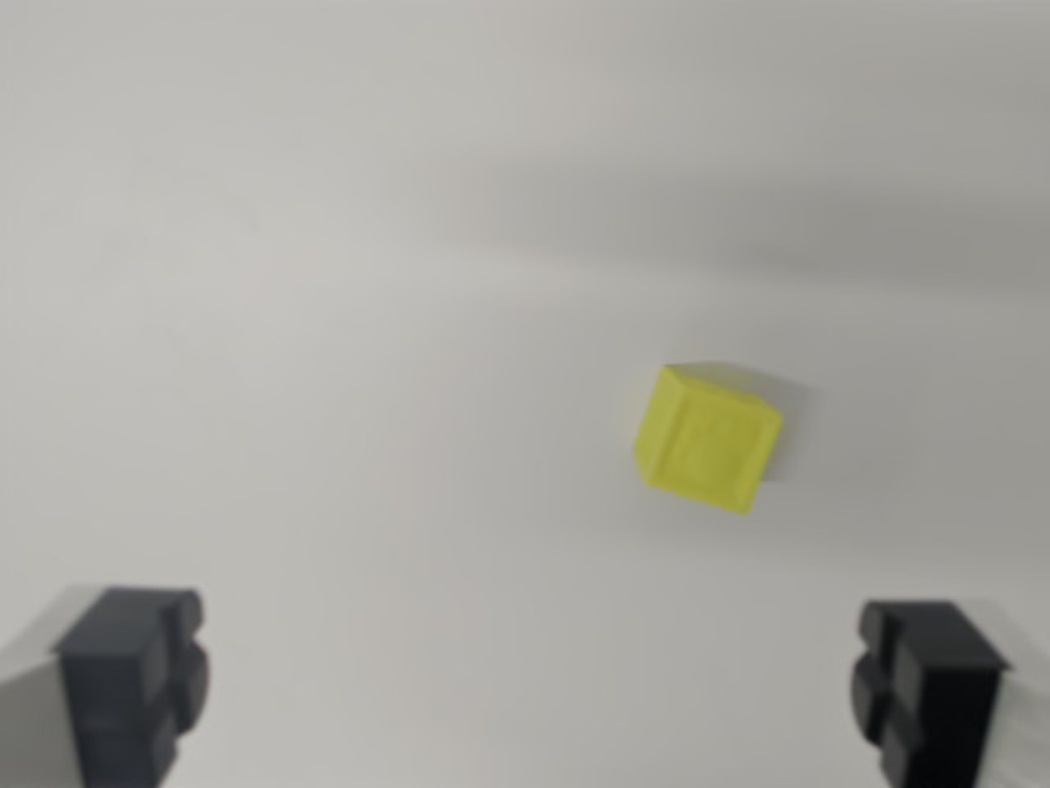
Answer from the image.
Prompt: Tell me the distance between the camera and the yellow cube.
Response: About 16.3 inches

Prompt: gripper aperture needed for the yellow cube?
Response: About 2.7 inches

